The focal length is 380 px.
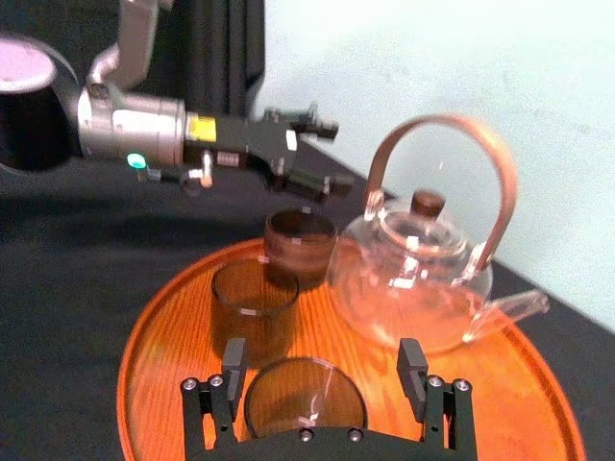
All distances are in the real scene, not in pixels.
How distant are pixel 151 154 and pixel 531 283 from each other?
43.5 centimetres

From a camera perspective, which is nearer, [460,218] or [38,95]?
[38,95]

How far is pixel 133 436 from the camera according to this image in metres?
0.226

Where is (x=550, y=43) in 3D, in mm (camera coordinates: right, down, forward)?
(259, -208, 403)

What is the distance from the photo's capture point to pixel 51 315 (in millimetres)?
307

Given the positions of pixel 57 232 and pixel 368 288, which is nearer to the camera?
pixel 368 288

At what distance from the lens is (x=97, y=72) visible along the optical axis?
27.0 centimetres

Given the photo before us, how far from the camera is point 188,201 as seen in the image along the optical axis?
51.0cm

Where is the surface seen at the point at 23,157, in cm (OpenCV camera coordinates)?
(-21.2, -5.9, 27.8)

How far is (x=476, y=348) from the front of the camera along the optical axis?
33.4 cm

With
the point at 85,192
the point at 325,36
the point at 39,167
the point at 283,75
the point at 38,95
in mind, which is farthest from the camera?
the point at 283,75

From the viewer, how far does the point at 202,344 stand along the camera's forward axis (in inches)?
11.68

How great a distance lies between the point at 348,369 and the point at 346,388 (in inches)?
3.25

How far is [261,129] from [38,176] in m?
0.373

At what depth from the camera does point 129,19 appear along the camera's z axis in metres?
0.238

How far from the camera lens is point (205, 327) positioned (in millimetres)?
312

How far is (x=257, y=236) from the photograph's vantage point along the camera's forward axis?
0.455m

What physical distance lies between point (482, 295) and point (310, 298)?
15.1 cm

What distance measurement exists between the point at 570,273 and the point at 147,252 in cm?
46.8

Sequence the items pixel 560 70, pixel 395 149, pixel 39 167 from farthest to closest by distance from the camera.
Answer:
pixel 395 149 → pixel 560 70 → pixel 39 167

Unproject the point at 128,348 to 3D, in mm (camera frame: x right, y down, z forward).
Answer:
(-128, 79, 265)

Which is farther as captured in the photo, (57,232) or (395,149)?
(395,149)

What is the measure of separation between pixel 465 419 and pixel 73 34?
1.194 metres
